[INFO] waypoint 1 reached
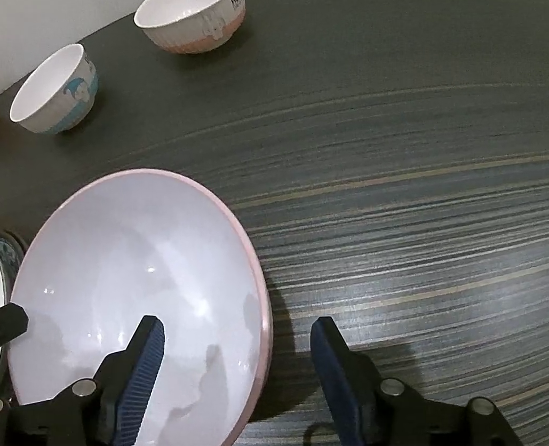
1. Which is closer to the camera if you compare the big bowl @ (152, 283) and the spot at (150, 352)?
The spot at (150, 352).
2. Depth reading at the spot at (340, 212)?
19.5 centimeters.
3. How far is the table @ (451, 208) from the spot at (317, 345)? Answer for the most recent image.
13.0 centimeters.
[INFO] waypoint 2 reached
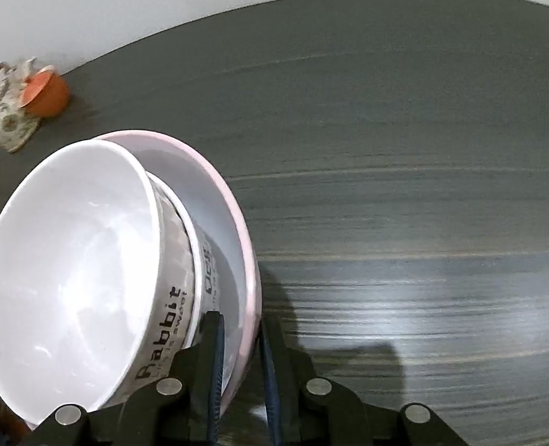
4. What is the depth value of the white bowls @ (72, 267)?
14.7 centimeters.
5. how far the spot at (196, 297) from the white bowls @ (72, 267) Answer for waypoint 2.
8.6 centimeters.
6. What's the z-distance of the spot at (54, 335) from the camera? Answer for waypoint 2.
13.3 centimeters.
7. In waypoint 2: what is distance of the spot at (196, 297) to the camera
11.1 centimeters.
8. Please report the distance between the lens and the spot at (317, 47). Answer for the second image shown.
33.1 centimeters.
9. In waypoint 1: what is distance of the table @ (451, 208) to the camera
18.0 centimeters.
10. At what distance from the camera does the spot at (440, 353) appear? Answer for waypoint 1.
15.0 centimeters.
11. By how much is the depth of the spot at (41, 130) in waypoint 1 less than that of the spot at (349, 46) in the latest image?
4.8 centimeters.
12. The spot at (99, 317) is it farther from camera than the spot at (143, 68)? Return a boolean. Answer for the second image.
False
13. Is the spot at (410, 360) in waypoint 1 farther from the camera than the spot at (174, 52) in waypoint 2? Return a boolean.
False
